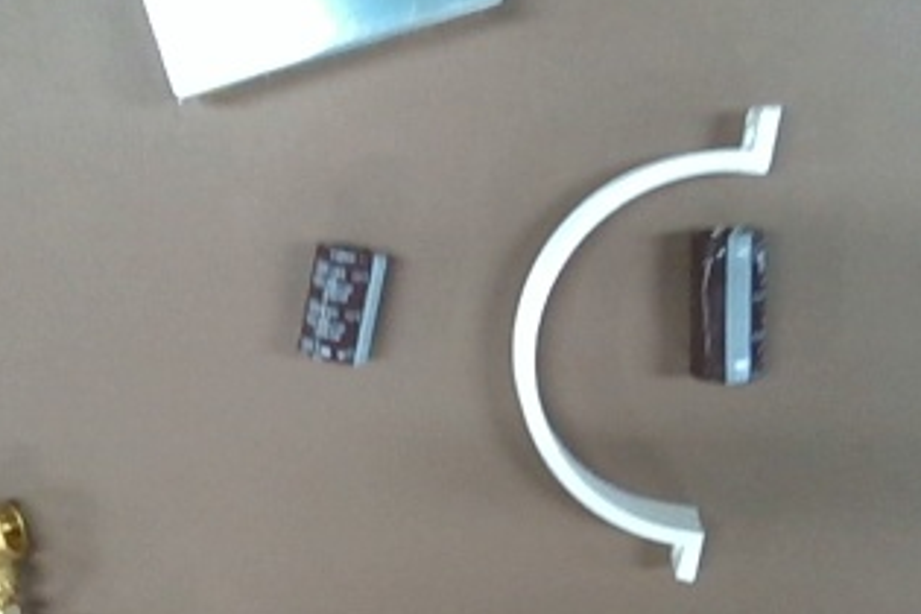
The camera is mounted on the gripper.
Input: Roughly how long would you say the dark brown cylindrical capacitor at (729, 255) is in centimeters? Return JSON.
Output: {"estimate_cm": 6.2}
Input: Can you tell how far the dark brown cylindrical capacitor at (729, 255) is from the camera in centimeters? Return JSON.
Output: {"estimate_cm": 44.8}
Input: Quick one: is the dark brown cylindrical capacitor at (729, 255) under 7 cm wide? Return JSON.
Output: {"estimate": true}
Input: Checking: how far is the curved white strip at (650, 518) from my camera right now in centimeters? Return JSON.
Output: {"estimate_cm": 48.7}
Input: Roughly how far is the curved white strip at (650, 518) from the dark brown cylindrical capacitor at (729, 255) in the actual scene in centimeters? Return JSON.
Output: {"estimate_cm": 11.7}
